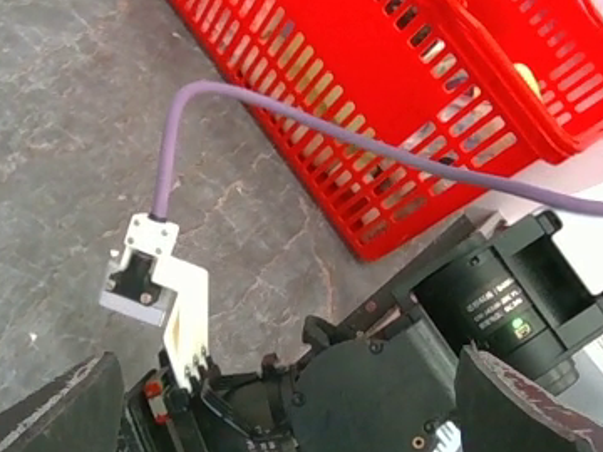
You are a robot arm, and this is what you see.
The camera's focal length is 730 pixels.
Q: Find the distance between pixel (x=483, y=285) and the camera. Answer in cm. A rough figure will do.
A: Depth: 33 centimetres.
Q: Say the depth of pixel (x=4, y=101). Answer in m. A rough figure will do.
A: Maybe 0.56 metres.
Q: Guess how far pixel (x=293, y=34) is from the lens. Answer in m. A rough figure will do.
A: Depth: 0.67 metres.
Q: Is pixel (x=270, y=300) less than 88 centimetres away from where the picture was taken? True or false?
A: true
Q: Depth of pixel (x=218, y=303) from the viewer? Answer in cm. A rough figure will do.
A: The depth is 57 centimetres.
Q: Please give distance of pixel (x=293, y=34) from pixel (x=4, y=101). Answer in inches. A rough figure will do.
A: 10 inches or so.
